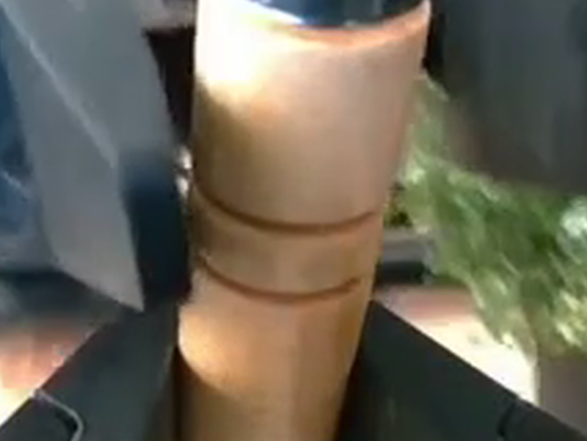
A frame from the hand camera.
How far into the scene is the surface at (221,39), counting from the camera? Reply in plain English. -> From where the picture was taken, the surface at (221,39) is about 7.1 cm away.
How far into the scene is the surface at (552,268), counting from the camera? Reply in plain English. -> From where the picture was taken, the surface at (552,268) is about 23.1 cm away.
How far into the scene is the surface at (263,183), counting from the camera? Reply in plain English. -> From where the picture was taken, the surface at (263,183) is about 7.6 cm away.
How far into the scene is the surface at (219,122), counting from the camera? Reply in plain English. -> From where the picture was taken, the surface at (219,122) is about 7.5 cm away.
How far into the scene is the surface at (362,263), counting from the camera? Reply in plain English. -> From where the picture was taken, the surface at (362,263) is about 8.4 cm away.
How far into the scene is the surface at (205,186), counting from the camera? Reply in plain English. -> From where the picture was taken, the surface at (205,186) is about 7.9 cm away.
